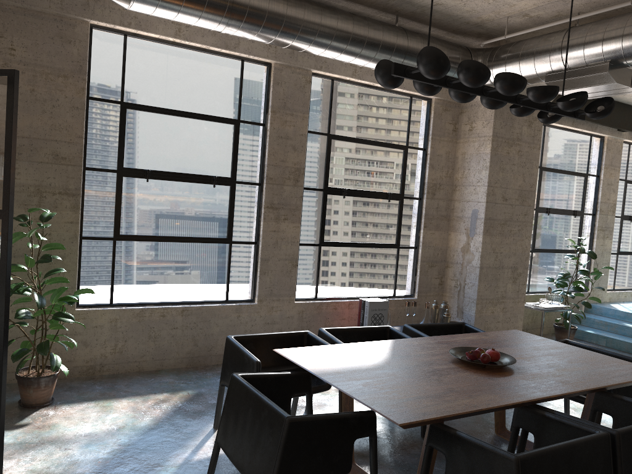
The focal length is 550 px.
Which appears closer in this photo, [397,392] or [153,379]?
[397,392]

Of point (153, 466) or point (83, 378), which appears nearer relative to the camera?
point (153, 466)

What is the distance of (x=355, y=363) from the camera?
135 inches

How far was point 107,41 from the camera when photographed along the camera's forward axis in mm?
4900

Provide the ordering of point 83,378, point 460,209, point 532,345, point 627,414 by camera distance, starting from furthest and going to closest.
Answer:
point 460,209
point 83,378
point 532,345
point 627,414

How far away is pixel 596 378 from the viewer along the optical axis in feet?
11.5

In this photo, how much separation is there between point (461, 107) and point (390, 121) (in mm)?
1112

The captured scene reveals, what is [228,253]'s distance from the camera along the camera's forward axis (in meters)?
5.68

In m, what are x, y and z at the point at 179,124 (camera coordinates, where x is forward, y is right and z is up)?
(5.30, -1.32, 1.09)

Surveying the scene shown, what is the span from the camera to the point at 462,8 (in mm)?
5494

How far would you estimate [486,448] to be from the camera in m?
2.43

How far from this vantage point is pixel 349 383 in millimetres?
3031

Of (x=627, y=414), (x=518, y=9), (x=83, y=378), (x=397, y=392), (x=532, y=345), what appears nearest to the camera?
(x=397, y=392)

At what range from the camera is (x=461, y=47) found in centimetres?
608

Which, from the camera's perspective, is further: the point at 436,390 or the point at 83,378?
the point at 83,378

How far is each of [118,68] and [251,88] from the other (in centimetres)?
131

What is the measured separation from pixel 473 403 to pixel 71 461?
2488 millimetres

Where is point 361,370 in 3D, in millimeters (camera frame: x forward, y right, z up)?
(3299, 273, -802)

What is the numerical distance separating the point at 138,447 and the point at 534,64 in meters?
5.02

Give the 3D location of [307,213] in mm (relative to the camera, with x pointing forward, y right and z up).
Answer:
(6127, -93, 266)

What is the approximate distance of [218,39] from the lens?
5.28 metres

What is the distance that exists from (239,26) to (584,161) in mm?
6255

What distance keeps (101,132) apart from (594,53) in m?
4.55
